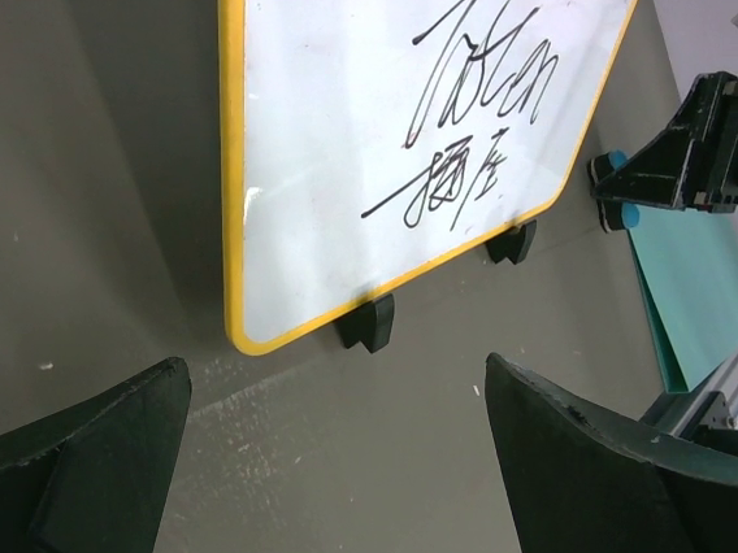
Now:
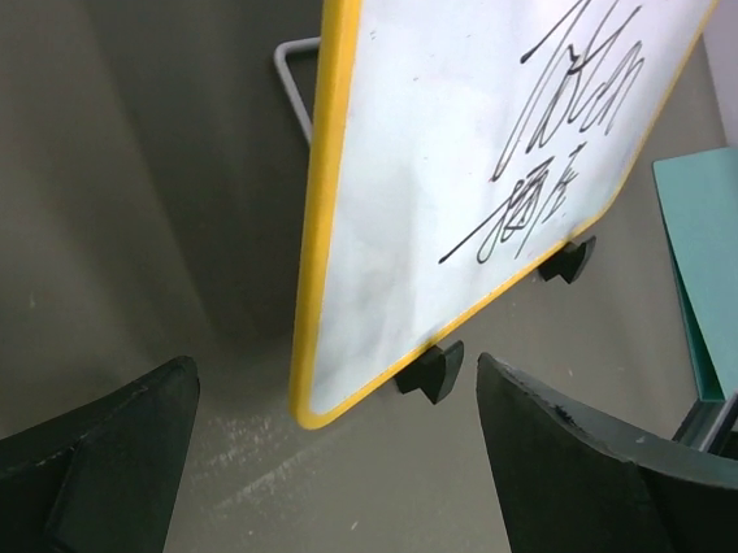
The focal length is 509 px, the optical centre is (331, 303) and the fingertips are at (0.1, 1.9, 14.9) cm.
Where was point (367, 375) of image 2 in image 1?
[301, 315]
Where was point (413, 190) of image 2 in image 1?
[322, 144]
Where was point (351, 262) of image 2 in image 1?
[267, 201]
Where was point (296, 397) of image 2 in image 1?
[230, 320]
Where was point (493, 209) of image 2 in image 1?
[412, 175]
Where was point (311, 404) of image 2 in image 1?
[245, 329]
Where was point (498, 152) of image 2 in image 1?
[406, 121]
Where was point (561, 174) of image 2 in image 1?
[487, 155]
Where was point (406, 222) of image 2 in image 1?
[318, 172]
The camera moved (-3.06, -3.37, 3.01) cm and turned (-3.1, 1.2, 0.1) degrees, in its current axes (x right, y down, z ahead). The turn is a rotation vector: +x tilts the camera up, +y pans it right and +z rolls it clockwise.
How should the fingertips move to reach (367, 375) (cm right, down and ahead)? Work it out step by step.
Match in image 1: (301, 315)
Lens distortion: small
Corrected for the turn = (301, 315) rotated by (3.1, -1.2, -0.1) degrees = (290, 288)
Parallax in y = 288 − 375 = -87 px
Pixels from centre = 288 − 303 = -15 px
Depth = (focal length × move down − pixels from centre × move ahead) / parallax = (509 × (-3.37) − (-15) × 3.01) / (-87) = (-1715.33 − (-45.15)) / (-87) = -1670.18 / (-87) = 19.2 cm
Right of the camera = (x − centre x) × depth / focal length = (367 − 331) × 19.2 / 509 = 1.4 cm
Down from the camera = (y − centre y) × depth / focal length = (375 − 303) × 19.2 / 509 = 2.7 cm
From the fingertips = (right, down, depth) − fingertips = (1.4, 2.7, 19.2) − (0.1, 1.9, 14.9) = (1.3, 0.8, 4.3) cm
Between the fingers? no
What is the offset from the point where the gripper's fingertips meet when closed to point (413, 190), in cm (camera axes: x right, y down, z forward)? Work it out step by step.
Match in image 1: (322, 144)
Lens distortion: small
Corrected for the turn = (322, 144) rotated by (3.1, -1.2, -0.1) degrees = (311, 113)
Parallax in x = 311 − 413 = -102 px
Pixels from centre = 311 − 331 = -20 px
Depth = (focal length × move right − pixels from centre × move ahead) / parallax = (509 × (-3.06) − (-20) × 3.01) / (-102) = (-1557.54 − (-60.2)) / (-102) = -1497.34 / (-102) = 14.7 cm
Right of the camera = (x − centre x) × depth / focal length = (413 − 331) × 14.7 / 509 = 2.4 cm
Down from the camera = (y − centre y) × depth / focal length = (190 − 303) × 14.7 / 509 = -3.3 cm
From the fingertips = (right, down, depth) − fingertips = (2.4, -3.3, 14.7) − (0.1, 1.9, 14.9) = (2.3, -5.2, -0.2) cm
Between the fingers? no
